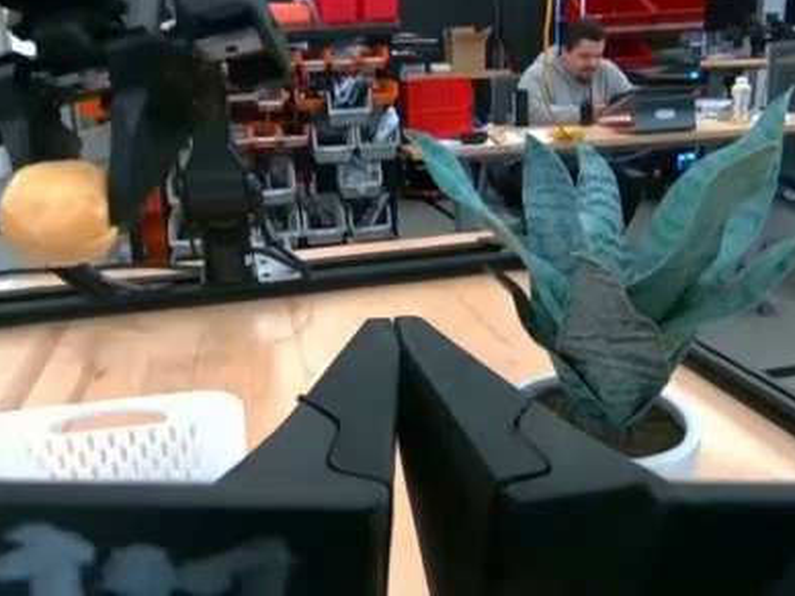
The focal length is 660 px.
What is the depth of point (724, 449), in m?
0.425
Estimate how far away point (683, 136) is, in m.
2.320
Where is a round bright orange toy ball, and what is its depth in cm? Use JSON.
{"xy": [52, 209], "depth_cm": 25.8}
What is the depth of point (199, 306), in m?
0.707
